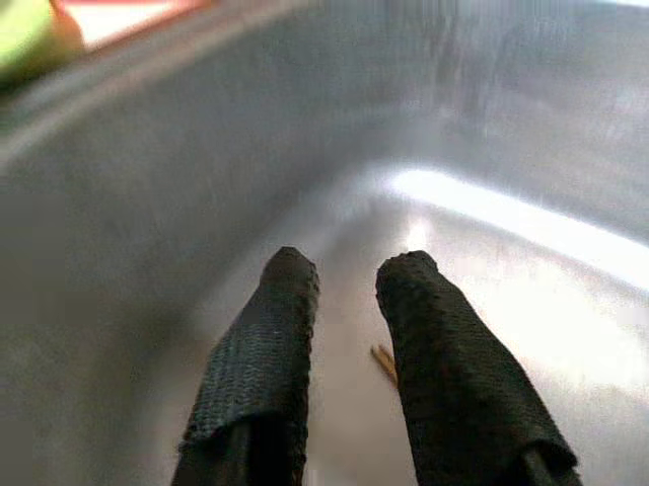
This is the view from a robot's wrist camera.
> depth check: the point at (39, 85) vs the point at (158, 116), which is farther
The point at (158, 116)
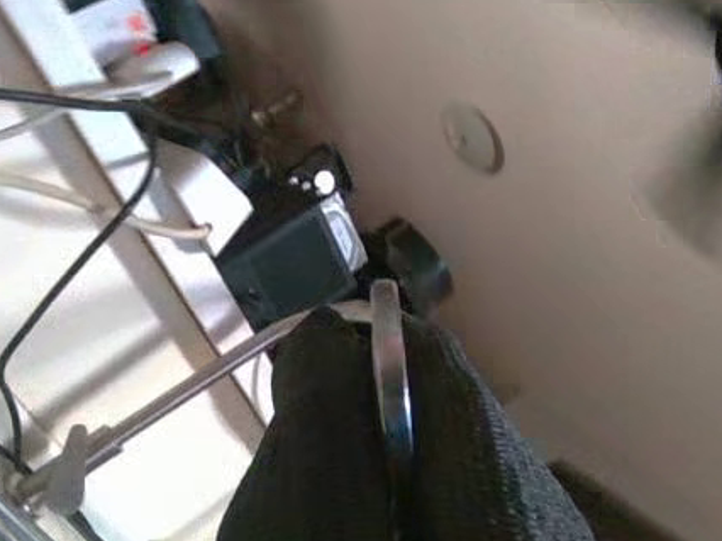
> depth check: the point at (261, 336) vs the point at (516, 470), which is farther
The point at (261, 336)
